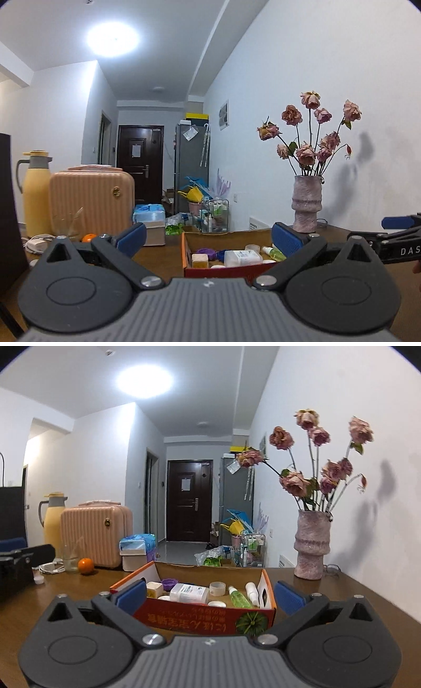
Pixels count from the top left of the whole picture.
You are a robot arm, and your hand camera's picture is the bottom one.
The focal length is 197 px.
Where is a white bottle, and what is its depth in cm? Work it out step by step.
Position in the image: (189, 593)
Edges: (170, 591), (208, 596)
Apparent size = sqrt((208 - 170)^2 + (596 - 591)^2) = 38 px
Actual size ≈ 8.7 cm
Depth = focal length * actual size / apparent size = 197 * 8.7 / 38 = 45.1 cm
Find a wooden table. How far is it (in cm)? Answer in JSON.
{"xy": [342, 596], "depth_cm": 46.8}
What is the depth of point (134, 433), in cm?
275.2
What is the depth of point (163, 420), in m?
3.408
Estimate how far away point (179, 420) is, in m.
3.474
